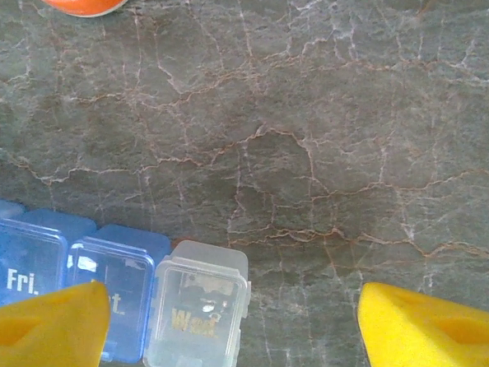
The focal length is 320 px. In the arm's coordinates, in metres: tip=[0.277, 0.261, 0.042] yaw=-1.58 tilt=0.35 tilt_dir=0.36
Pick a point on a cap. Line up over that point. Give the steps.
Cap: pixel (199, 305)
Going straight down, the gripper lands at: (236, 288)
Gap right in the picture ≈ -0.012 m
Gap up in the picture ≈ -0.006 m
Picture right, in the arm's axes = (cos(yaw), sin(yaw)) = (cos(-1.58), sin(-1.58)) = (-0.009, -1.000)
Picture up, in the arm's axes = (-sin(yaw), cos(yaw)) = (1.000, -0.009)
Move = gap right × picture right + gap up × picture up = -0.012 × (-0.009, -1.000) + (-0.006) × (1.000, -0.009) = (-0.006, 0.012) m
Goal = tip + move = (0.277, 0.261) + (-0.006, 0.012) = (0.271, 0.273) m
Length of the move = √((-0.006)² + 0.012²) = 0.013 m
Lined up before moving (within 0.02 m)? 0.013 < 0.02, so yes
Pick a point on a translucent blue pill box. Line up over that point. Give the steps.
Translucent blue pill box: pixel (118, 256)
Going straight down, the gripper lands at: (236, 288)
Gap right in the picture ≈ -0.036 m
Gap up in the picture ≈ 0.010 m
Picture right, in the arm's axes = (cos(yaw), sin(yaw)) = (cos(-1.58), sin(-1.58)) = (-0.009, -1.000)
Picture up, in the arm's axes = (-sin(yaw), cos(yaw)) = (1.000, -0.009)
Move = gap right × picture right + gap up × picture up = -0.036 × (-0.009, -1.000) + 0.010 × (1.000, -0.009) = (0.010, 0.036) m
Goal = tip + move = (0.277, 0.261) + (0.010, 0.036) = (0.287, 0.297) m
Length of the move = √(0.010² + 0.036²) = 0.037 m
Lined up before moving (within 0.02 m)? 0.037 ≥ 0.02, so no
